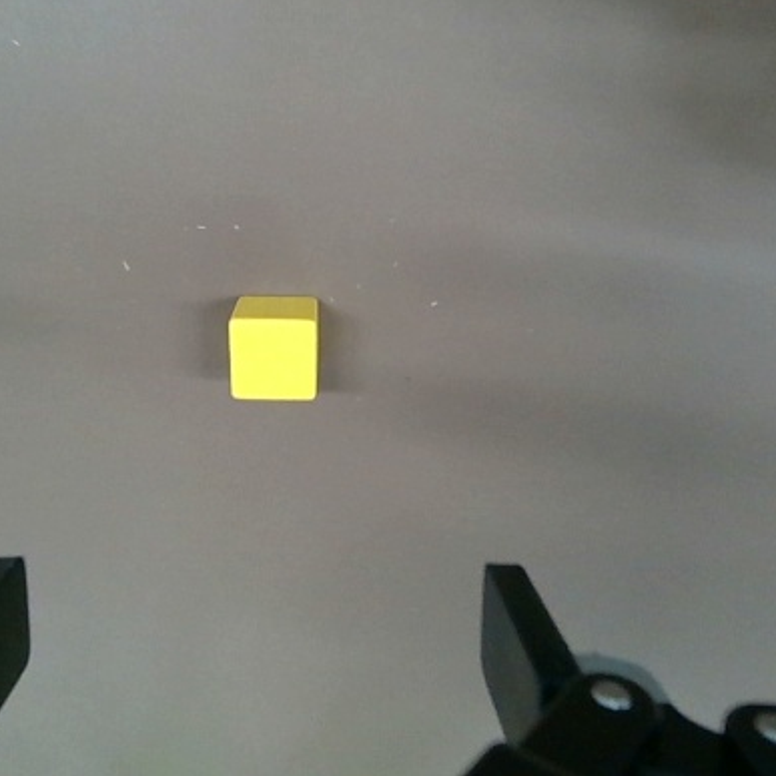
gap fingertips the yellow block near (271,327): 28.0 centimeters
